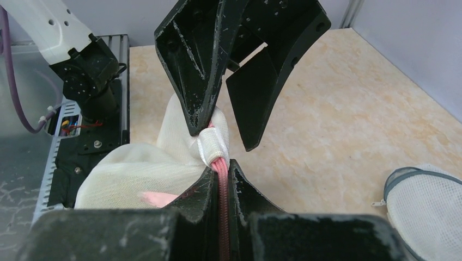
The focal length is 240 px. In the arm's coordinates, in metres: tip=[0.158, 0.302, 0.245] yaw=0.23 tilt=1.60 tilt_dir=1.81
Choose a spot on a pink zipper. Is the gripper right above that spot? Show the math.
Pink zipper: at (220, 171)
Where the gripper would land: (224, 164)
Offset right in the picture ≈ -0.002 m
Offset up in the picture ≈ -0.019 m
Picture right, in the arm's axes = (cos(yaw), sin(yaw)) = (cos(0.23), sin(0.23)) = (0.974, 0.228)
Picture up, in the arm's axes = (-sin(yaw), cos(yaw)) = (-0.228, 0.974)
Move = offset right * picture right + offset up * picture up = -0.002 * (0.974, 0.228) + (-0.019) * (-0.228, 0.974) = (0.002, -0.019) m
Goal = tip + move = (0.158, 0.302) + (0.002, -0.019) = (0.160, 0.283) m
Distance to move = sqrt(0.002^2 + (-0.019)^2) = 0.019 m
Lined up (within 0.02 m)? 0.019 < 0.02, so yes
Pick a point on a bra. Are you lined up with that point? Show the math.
Bra: at (158, 198)
Where the gripper would land: (224, 164)
Offset right in the picture ≈ -0.039 m
Offset up in the picture ≈ -0.018 m
Picture right, in the arm's axes = (cos(yaw), sin(yaw)) = (cos(0.23), sin(0.23)) = (0.974, 0.228)
Picture up, in the arm's axes = (-sin(yaw), cos(yaw)) = (-0.228, 0.974)
Move = offset right * picture right + offset up * picture up = -0.039 * (0.974, 0.228) + (-0.018) * (-0.228, 0.974) = (-0.034, -0.026) m
Goal = tip + move = (0.158, 0.302) + (-0.034, -0.026) = (0.124, 0.276) m
Distance to move = sqrt((-0.034)^2 + (-0.026)^2) = 0.043 m
Lined up (within 0.02 m)? 0.043 >= 0.02, so no
